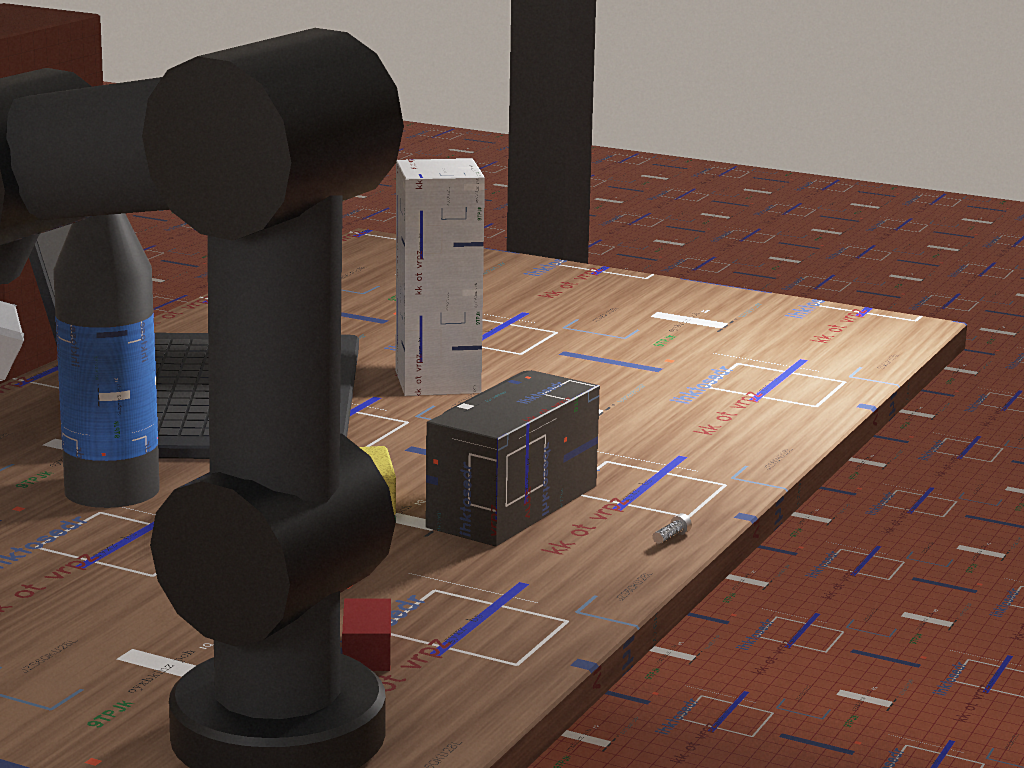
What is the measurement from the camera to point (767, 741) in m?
3.102

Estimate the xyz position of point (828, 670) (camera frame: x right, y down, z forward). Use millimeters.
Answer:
(474, 429, 3316)

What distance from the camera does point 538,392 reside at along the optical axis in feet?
5.805

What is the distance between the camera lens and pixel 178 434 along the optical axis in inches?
74.13

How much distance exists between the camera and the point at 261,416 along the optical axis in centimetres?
128.8

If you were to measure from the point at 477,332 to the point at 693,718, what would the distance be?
1.297 metres

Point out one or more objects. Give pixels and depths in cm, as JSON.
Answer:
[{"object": "bolt", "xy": [673, 528], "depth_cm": 171.2}, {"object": "block", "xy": [368, 632], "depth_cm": 148.7}]

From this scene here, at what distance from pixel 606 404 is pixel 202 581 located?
748 millimetres

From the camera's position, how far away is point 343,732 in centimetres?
134.5

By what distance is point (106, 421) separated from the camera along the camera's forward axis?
1734 mm

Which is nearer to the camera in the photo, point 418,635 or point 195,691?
point 195,691

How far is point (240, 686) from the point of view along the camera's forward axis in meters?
1.352

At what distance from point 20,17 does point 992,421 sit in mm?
2075

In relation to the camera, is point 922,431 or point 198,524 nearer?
point 198,524

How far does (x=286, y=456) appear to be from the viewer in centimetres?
129.8

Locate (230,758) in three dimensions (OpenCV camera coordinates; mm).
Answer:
(-170, 226, 1334)

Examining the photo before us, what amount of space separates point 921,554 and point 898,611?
243 millimetres

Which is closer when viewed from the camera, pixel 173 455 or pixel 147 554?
pixel 147 554
